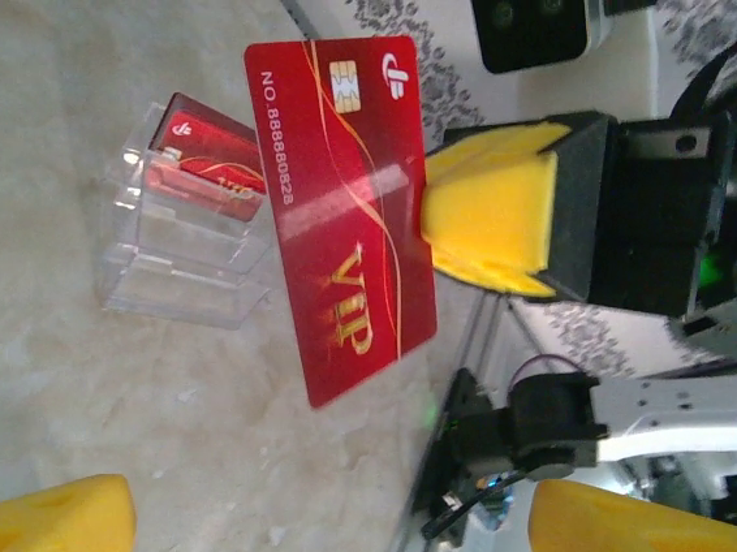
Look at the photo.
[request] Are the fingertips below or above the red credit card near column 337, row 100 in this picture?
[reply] below
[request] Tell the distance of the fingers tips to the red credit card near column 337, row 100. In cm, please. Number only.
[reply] 8.7
